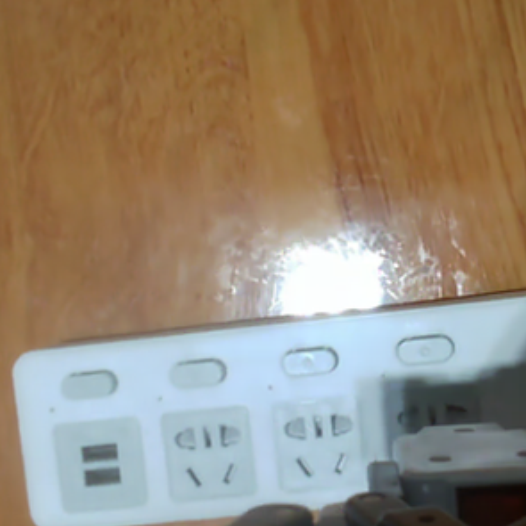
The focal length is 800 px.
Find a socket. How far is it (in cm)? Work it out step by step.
Location: (209, 444)
Edge pixels: (203, 410), (213, 496)
Apparent size = √((213 - 203)² + (496 - 410)²) = 87 px
Physical size ≈ 3.2 cm
Depth = focal length · physical size / apparent size = 800 · 3.2 / 87 = 29.4 cm
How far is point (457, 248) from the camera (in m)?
0.318
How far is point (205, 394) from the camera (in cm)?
29.7
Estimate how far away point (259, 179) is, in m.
0.327
